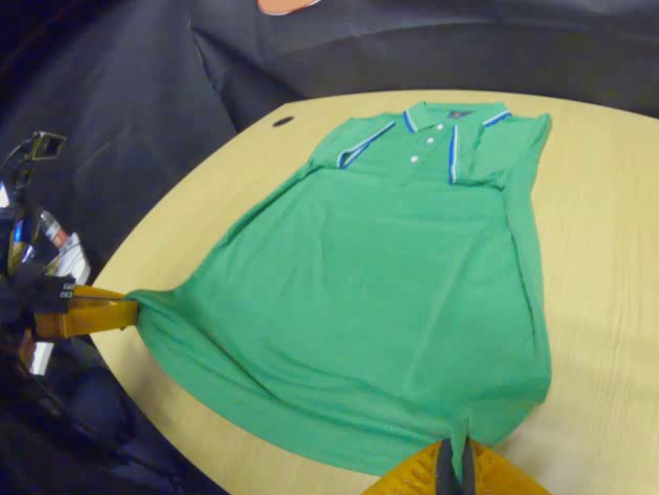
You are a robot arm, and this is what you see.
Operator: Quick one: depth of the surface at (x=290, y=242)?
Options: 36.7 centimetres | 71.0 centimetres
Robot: 36.7 centimetres
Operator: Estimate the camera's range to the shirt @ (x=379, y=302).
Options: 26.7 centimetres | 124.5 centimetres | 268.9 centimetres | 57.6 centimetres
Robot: 26.7 centimetres
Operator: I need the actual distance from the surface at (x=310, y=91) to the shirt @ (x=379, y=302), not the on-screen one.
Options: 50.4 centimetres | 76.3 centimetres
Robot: 76.3 centimetres
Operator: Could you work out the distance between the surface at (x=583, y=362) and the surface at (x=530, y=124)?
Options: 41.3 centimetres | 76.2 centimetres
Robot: 41.3 centimetres
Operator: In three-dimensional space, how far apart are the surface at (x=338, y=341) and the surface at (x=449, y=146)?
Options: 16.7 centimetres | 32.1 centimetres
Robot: 32.1 centimetres
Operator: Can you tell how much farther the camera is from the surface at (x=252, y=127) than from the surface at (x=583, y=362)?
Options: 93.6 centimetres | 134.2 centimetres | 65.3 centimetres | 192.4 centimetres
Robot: 65.3 centimetres
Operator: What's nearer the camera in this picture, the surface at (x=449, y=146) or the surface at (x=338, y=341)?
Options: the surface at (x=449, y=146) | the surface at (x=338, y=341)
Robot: the surface at (x=338, y=341)
